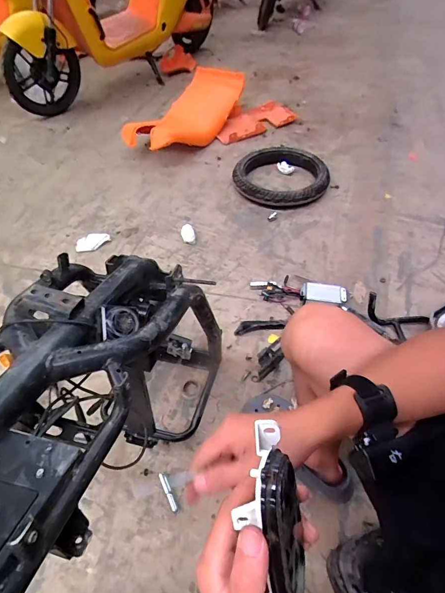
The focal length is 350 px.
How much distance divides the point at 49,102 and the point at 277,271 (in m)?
1.611

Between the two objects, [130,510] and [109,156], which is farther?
[109,156]

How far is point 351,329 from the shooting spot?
425mm

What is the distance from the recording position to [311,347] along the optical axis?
1.399 feet

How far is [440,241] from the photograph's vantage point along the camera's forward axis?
1.229 meters

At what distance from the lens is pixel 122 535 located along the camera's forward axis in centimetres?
66.8

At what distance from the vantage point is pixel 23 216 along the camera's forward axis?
1.332 metres

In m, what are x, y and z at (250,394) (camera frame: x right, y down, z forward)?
(0.071, 0.247, 0.871)

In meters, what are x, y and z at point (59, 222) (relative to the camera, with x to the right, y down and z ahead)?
(-0.612, -0.277, 1.340)

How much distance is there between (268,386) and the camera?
0.877m

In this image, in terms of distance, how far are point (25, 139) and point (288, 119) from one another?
1300 millimetres

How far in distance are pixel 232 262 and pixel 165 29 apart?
1.784 m

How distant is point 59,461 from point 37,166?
5.364 ft

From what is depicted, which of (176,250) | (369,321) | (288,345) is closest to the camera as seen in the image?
(288,345)

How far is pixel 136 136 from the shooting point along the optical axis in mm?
1534

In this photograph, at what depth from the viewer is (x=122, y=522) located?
2.245ft

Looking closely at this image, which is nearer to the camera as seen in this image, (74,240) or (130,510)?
(130,510)

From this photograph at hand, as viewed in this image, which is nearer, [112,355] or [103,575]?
[112,355]

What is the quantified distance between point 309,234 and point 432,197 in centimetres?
58.4

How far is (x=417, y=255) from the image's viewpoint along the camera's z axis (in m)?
1.203

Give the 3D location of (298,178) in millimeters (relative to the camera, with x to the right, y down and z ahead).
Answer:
(322, -496, 1519)

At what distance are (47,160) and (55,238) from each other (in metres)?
0.558

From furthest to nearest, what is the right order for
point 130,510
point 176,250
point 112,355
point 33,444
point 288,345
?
point 176,250, point 130,510, point 288,345, point 112,355, point 33,444
